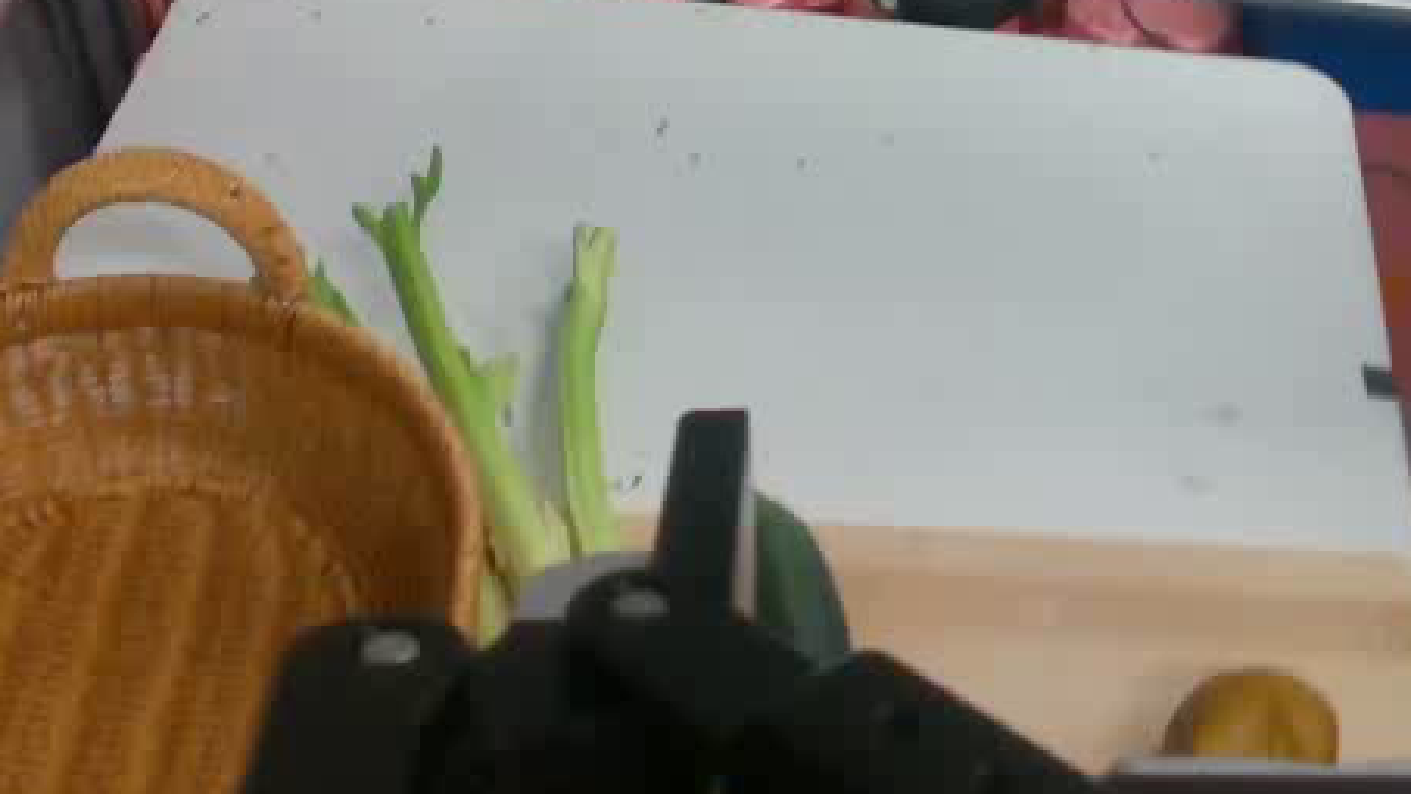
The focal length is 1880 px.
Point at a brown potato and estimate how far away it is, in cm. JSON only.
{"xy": [1250, 723], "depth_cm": 60.4}
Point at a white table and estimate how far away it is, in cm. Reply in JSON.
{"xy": [1032, 284], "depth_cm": 80.5}
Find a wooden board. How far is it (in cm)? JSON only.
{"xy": [1094, 611], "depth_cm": 69.6}
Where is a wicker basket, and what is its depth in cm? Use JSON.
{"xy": [110, 502], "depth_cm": 69.9}
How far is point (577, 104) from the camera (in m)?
0.87
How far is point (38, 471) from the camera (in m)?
0.69
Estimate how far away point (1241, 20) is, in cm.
122.6
